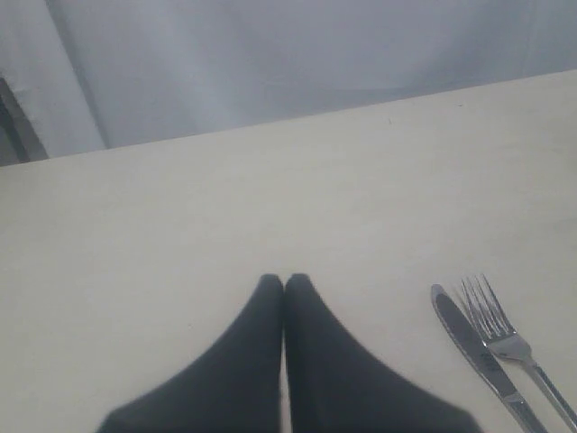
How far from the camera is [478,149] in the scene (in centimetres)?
53.6

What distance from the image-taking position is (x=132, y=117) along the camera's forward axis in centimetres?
76.7

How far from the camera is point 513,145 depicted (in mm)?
534

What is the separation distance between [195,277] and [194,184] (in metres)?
0.17

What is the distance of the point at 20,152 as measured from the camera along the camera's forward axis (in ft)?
2.82

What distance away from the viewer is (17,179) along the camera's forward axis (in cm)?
61.1

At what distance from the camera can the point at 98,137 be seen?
0.79m

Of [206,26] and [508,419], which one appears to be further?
[206,26]

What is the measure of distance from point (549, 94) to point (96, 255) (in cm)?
63.1

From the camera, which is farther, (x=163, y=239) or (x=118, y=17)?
(x=118, y=17)

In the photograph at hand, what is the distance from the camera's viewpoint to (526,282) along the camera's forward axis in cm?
35.6

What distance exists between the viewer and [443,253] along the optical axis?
395 millimetres

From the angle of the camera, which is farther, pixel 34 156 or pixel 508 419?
pixel 34 156

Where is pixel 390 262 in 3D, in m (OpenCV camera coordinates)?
(0.092, 0.059, 0.393)

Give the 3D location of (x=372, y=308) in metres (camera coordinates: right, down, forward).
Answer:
(0.068, 0.089, 0.352)

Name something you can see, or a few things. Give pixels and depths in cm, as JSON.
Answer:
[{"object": "knife", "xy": [473, 346], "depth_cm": 31.2}, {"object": "grey curtain", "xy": [271, 63], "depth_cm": 74.3}]

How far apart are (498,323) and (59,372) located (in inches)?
12.93

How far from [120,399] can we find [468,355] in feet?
0.80
